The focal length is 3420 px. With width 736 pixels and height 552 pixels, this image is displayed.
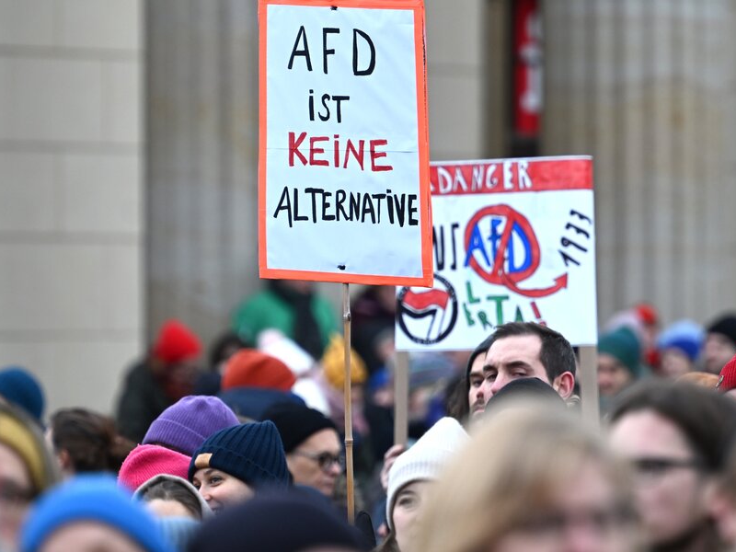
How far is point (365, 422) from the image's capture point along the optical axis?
782 inches

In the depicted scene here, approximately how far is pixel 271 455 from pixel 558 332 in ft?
6.97

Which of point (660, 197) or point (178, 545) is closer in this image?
point (178, 545)

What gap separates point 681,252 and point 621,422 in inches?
857

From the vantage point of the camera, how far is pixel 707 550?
6.84 metres

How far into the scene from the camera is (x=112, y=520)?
636cm

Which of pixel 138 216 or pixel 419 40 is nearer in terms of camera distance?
pixel 419 40

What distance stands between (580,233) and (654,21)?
1391 cm

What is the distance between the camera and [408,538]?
9.88m

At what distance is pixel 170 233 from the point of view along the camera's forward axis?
86.2 ft

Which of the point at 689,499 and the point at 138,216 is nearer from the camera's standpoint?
the point at 689,499

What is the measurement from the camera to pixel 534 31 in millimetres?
32231

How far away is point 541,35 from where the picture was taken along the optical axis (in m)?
30.6

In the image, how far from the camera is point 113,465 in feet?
44.2

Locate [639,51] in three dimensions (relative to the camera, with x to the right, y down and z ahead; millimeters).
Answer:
(2277, -1877, 28674)

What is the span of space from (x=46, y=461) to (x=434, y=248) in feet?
27.2

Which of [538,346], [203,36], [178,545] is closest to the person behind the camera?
[178,545]

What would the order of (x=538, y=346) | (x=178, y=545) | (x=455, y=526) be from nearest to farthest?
(x=455, y=526), (x=178, y=545), (x=538, y=346)

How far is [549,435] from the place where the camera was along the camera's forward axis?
19.2 ft

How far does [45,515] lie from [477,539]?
93 cm

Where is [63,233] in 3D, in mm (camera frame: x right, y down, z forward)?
(-2339, -329, 26296)

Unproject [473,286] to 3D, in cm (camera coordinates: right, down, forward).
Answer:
(47, 5, 1514)

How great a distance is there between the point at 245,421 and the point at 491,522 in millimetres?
7703
